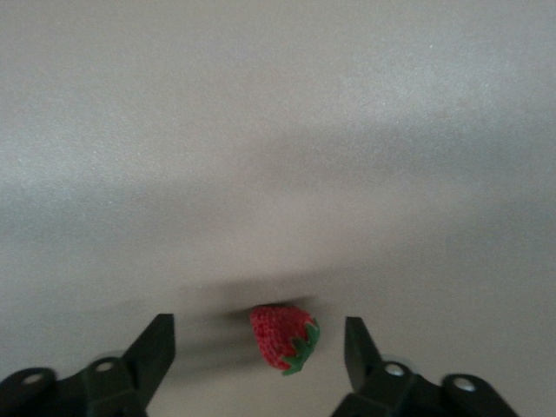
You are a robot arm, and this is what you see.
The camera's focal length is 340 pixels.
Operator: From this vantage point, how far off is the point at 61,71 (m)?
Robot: 0.157 m.
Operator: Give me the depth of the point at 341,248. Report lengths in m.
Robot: 0.177 m.
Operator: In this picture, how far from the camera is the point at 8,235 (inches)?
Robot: 6.6 in.
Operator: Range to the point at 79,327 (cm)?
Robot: 17.7 cm.
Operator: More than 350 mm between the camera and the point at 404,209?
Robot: No.
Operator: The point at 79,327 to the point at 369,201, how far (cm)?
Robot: 16.7 cm.
